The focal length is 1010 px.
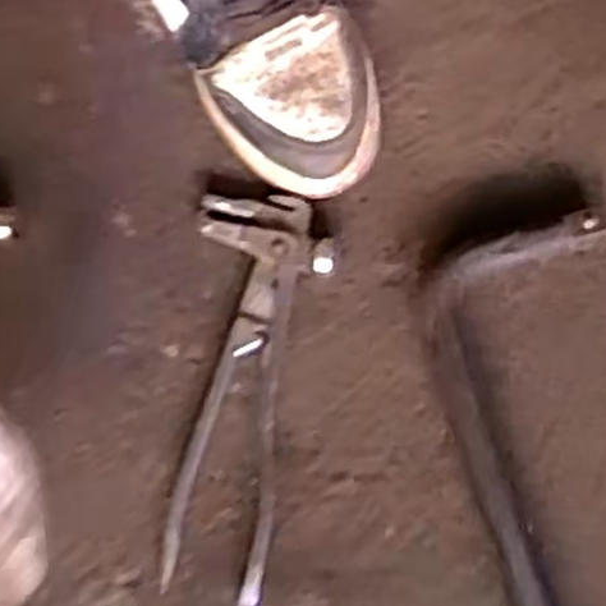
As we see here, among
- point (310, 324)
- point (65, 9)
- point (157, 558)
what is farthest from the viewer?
point (65, 9)

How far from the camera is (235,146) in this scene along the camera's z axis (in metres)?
0.624

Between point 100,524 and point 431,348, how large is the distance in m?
0.211

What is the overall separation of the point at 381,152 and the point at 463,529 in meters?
0.237

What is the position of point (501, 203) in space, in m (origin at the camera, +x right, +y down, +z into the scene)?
(0.118, -0.058, 0.624)

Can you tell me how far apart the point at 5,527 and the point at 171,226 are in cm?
24.7

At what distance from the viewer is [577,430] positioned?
56.7cm

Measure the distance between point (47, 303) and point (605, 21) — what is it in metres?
0.407

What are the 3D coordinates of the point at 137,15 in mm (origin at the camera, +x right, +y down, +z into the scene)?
(-108, -185, 668)

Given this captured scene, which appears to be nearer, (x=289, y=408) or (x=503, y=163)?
(x=289, y=408)

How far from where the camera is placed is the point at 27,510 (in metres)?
0.424

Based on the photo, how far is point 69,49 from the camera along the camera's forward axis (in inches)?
26.04

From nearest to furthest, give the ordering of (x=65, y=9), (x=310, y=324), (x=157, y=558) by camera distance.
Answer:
1. (x=157, y=558)
2. (x=310, y=324)
3. (x=65, y=9)

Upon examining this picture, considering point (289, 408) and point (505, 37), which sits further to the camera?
point (505, 37)

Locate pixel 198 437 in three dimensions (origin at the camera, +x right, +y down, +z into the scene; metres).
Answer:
(-0.058, 0.075, 0.561)

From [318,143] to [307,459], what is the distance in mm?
180

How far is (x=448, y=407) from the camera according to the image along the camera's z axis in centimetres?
57.1

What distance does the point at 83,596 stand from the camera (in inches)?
20.77

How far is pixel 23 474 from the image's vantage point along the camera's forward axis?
41.7 cm

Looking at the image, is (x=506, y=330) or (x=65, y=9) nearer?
(x=506, y=330)

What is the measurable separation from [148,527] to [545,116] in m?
0.350

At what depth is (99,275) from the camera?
600 millimetres

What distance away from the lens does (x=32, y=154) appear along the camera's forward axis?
63.2 cm
